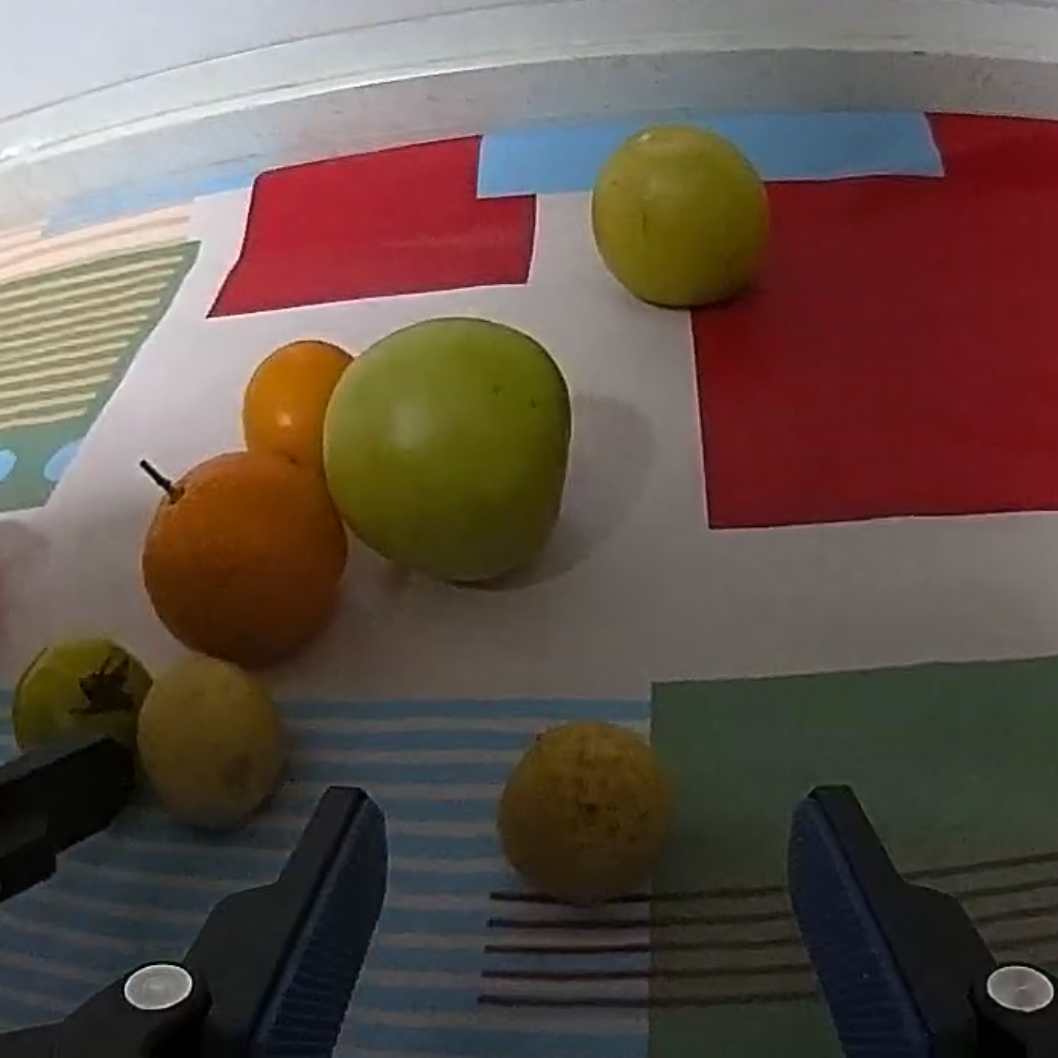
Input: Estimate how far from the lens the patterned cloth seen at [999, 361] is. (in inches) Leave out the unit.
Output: 8.6
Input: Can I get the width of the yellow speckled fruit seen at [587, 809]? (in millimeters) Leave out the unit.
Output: 24
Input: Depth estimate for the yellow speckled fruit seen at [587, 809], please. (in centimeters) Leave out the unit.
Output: 12.6
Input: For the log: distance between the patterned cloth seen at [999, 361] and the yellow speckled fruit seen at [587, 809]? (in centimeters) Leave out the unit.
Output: 16.4
